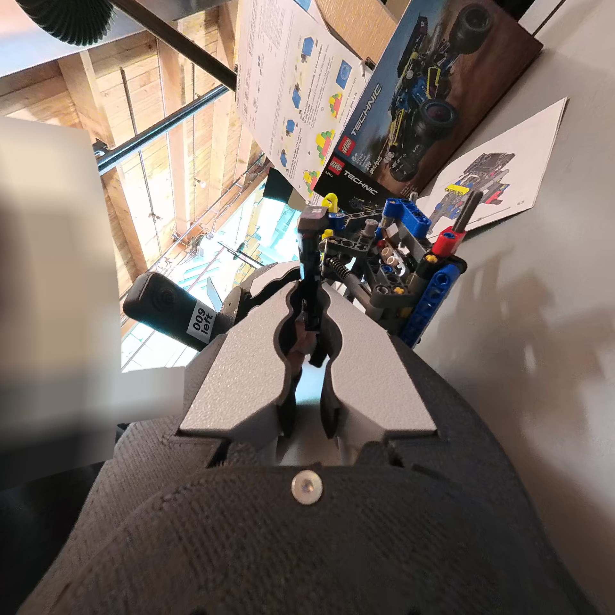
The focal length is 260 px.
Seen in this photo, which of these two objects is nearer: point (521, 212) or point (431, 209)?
point (521, 212)

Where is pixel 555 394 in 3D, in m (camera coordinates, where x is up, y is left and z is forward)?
(-0.031, -0.090, 0.093)

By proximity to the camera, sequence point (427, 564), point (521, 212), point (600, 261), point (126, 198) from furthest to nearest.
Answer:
1. point (126, 198)
2. point (521, 212)
3. point (600, 261)
4. point (427, 564)

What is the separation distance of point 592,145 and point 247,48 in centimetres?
73.3

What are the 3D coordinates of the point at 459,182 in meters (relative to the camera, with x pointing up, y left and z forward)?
(0.113, -0.137, 0.233)

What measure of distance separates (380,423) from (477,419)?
1.00 inches

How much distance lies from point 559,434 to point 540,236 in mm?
104

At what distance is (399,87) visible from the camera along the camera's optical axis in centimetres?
31.0

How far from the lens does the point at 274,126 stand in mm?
607

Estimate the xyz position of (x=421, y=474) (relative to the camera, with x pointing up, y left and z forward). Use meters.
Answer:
(-0.033, -0.023, 0.052)

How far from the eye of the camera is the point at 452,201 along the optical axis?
22.8 centimetres

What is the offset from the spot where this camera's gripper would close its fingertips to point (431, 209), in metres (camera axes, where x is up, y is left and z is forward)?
(0.080, -0.120, 0.096)

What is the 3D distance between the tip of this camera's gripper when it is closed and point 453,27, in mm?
335

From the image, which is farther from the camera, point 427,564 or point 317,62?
point 317,62

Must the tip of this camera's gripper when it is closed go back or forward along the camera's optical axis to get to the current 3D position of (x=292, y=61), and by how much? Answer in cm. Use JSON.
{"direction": "forward", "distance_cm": 33.6}

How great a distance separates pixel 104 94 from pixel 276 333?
4.097 m

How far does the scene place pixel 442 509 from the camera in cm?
4.7

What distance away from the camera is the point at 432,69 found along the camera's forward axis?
292mm

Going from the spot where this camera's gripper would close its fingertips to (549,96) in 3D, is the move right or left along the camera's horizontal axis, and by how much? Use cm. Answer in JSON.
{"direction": "right", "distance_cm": 19.3}

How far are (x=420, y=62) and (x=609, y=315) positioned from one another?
0.343m

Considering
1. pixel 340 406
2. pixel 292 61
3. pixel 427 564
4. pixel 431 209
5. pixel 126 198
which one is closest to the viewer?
pixel 427 564

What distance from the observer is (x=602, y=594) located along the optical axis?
0.204 feet

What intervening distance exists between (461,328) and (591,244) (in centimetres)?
6.6

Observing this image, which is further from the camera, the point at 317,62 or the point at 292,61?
the point at 292,61

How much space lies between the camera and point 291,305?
110 millimetres

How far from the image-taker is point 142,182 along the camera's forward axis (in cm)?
396.5

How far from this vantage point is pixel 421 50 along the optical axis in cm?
28.5
